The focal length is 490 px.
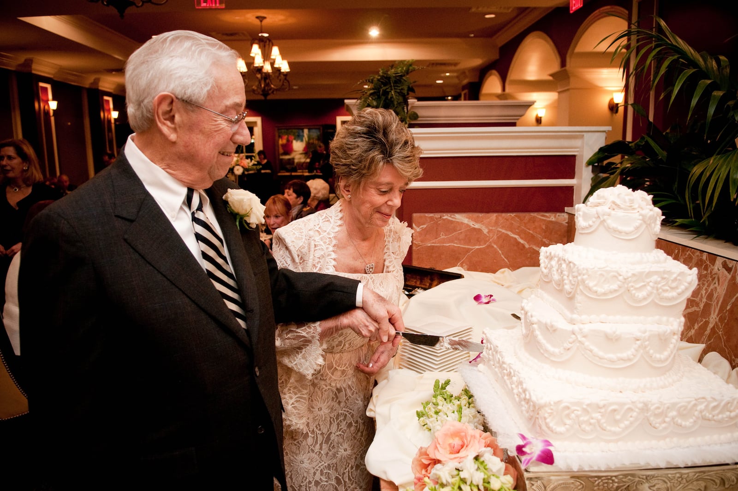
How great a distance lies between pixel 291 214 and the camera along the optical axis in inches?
197

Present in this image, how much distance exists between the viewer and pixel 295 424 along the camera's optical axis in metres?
1.73

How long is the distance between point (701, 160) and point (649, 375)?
1486mm

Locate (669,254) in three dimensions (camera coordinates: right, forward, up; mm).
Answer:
(1261, 2043, -39)

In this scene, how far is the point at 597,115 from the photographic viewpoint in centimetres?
812

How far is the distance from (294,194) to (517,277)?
3.06 m

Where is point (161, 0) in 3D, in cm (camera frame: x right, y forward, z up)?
(-296, 693, 348)

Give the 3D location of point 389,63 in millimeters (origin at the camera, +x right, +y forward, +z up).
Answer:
(498, 11812, 4400)

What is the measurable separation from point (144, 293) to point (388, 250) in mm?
1074

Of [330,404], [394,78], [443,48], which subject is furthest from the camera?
[443,48]

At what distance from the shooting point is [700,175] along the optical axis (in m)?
2.10

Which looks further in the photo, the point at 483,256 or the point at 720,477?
the point at 483,256

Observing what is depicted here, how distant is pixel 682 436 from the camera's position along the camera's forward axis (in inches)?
43.4

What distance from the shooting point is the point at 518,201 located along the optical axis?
11.5ft

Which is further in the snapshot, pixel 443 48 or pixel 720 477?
pixel 443 48

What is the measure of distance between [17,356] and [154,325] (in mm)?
2142

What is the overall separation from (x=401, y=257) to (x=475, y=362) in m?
0.56

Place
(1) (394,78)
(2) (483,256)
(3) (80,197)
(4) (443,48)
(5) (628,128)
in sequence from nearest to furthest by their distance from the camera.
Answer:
1. (3) (80,197)
2. (2) (483,256)
3. (1) (394,78)
4. (5) (628,128)
5. (4) (443,48)

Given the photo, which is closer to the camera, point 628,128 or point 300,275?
point 300,275

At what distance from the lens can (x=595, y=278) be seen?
111 centimetres

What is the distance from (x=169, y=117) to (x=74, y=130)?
13111 mm

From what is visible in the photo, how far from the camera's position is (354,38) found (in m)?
10.9

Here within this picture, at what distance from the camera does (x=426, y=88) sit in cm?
1866
